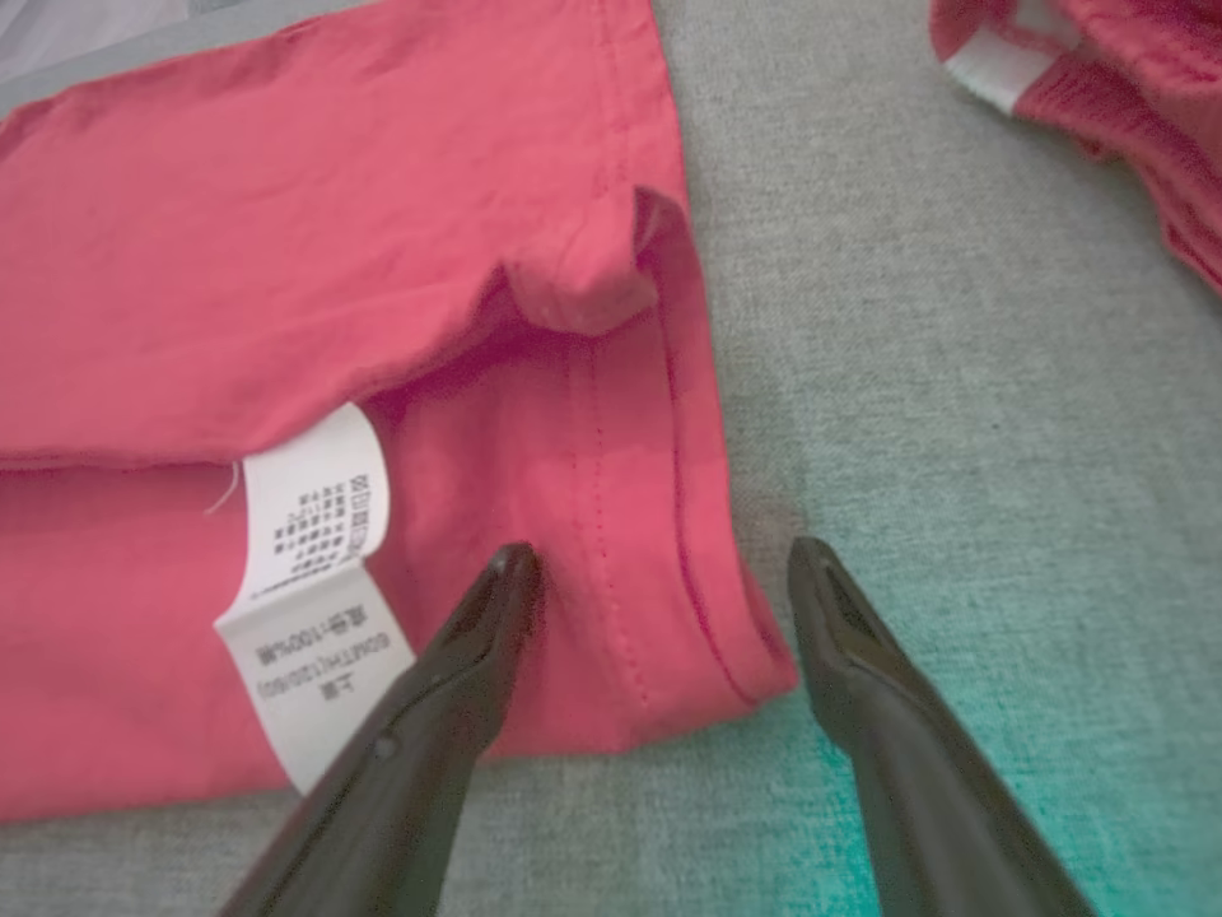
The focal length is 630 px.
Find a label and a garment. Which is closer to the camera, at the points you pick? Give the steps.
Label: at (308, 628), depth ≈ 8.8 cm
Garment: at (308, 220), depth ≈ 14.4 cm
Compare the depths: 8.8 < 14.4
Closer: label
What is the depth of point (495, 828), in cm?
9.4
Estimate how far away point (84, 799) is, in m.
0.096
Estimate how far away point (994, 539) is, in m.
0.100
